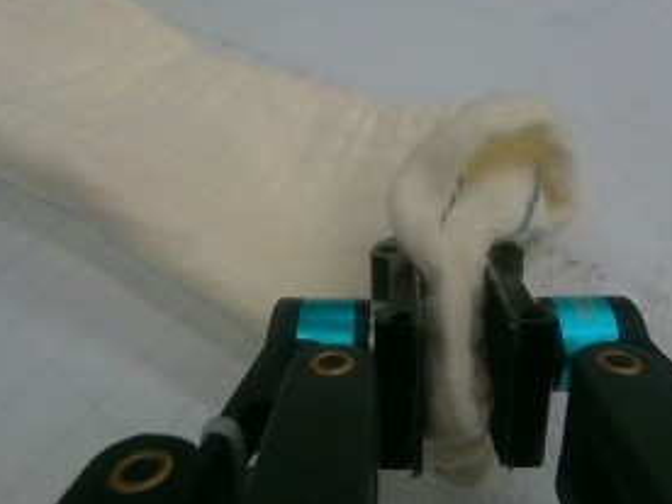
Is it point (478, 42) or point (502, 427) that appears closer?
point (502, 427)

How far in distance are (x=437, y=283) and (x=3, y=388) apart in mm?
113

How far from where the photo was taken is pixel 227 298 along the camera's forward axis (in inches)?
4.89

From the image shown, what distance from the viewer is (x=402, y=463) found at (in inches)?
3.09

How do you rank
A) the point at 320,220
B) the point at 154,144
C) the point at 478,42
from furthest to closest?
1. the point at 478,42
2. the point at 154,144
3. the point at 320,220

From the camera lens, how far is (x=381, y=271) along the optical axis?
97 millimetres

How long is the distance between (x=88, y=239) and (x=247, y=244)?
59mm

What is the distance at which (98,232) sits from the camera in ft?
0.530

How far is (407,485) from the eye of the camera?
3.89 inches

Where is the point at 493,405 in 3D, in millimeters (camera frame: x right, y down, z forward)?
(26, 25, 84)

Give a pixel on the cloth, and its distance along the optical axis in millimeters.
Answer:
[115,152], 159 millimeters

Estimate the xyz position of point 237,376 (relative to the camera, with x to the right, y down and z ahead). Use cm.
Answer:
(-2.3, 2.9, 12.8)

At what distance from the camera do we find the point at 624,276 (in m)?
0.123

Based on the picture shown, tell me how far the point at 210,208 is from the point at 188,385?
1.75 inches

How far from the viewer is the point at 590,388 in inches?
2.44

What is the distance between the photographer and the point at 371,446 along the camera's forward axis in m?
0.055

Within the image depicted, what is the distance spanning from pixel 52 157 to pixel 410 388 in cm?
13.4
